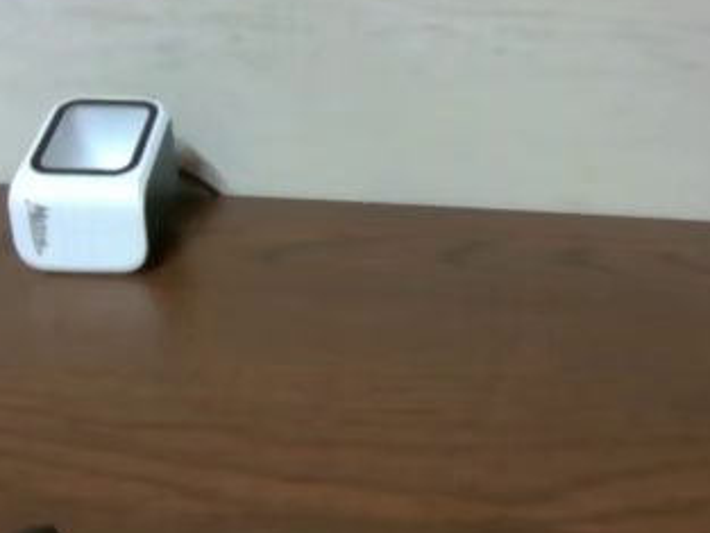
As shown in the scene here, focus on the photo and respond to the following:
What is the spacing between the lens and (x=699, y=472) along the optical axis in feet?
1.098

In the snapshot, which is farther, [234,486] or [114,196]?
[114,196]

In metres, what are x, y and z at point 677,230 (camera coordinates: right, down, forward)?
(0.264, -0.030, 0.583)

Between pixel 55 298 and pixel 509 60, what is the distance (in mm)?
366

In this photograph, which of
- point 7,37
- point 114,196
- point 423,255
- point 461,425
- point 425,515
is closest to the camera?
point 425,515

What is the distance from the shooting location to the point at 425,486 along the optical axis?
1.095 feet

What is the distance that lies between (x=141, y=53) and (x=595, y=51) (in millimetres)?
350

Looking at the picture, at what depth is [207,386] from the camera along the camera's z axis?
407 mm

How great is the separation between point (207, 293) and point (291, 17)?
22.4 centimetres

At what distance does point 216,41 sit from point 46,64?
0.139 meters

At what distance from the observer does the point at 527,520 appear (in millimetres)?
313

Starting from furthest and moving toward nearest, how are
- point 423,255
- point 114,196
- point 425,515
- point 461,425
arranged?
point 423,255 → point 114,196 → point 461,425 → point 425,515

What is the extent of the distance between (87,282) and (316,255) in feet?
0.512

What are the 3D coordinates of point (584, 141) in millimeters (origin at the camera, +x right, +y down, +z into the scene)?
(187, -101, 589)

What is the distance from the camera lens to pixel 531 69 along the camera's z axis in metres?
0.568

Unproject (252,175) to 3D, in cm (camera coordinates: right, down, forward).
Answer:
(-8.4, -7.5, 63.8)

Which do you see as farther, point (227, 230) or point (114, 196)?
point (227, 230)

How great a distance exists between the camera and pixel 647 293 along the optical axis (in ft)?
1.610

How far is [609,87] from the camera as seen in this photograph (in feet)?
1.861

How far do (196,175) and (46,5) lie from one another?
6.44 inches

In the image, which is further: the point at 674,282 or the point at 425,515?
the point at 674,282

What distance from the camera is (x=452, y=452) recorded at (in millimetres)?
354

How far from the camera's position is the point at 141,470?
0.349m
